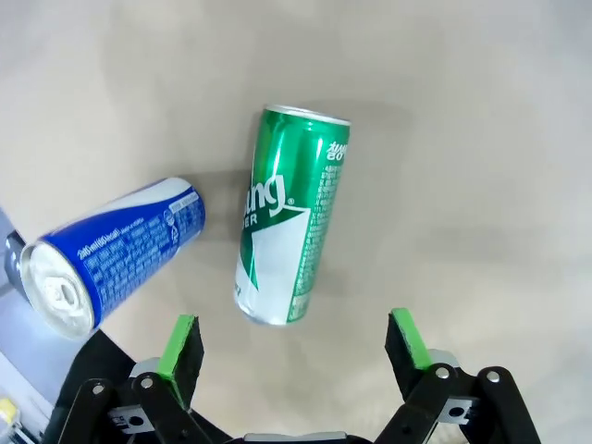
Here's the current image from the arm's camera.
Depth reading at the can at pixel (301, 148)?
From the look of it, the can at pixel (301, 148) is 168mm from the camera.
For a two-finger grasp, how wide is the can at pixel (301, 148)?
The real width of the can at pixel (301, 148) is roughly 49mm.
